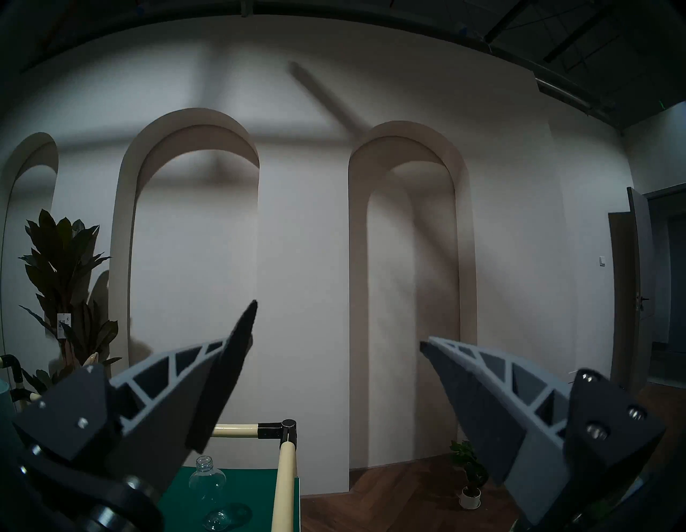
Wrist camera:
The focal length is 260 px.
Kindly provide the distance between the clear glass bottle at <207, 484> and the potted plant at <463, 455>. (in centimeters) 147.0 centimetres.
